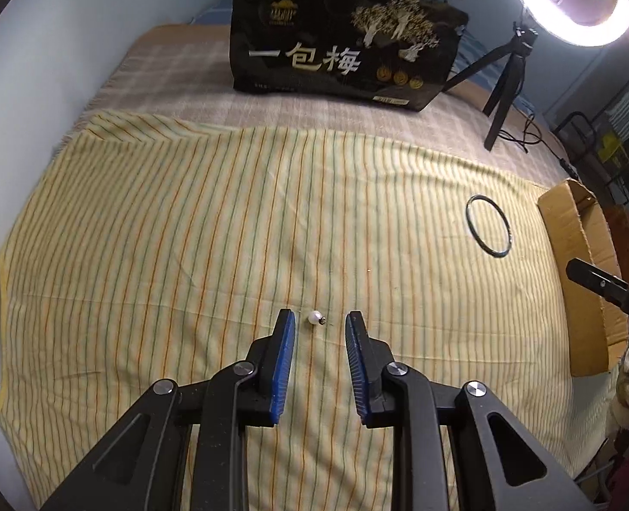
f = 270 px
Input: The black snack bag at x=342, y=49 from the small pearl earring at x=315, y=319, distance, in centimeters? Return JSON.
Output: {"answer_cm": 24.7}
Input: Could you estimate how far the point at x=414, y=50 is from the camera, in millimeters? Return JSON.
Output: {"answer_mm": 201}
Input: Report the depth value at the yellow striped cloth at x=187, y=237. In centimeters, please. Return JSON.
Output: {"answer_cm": 16.7}
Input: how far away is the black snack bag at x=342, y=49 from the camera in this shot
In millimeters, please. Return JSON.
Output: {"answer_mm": 201}
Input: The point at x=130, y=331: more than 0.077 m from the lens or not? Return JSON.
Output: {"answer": true}
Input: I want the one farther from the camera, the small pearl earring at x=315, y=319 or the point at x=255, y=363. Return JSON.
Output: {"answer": "small pearl earring at x=315, y=319"}
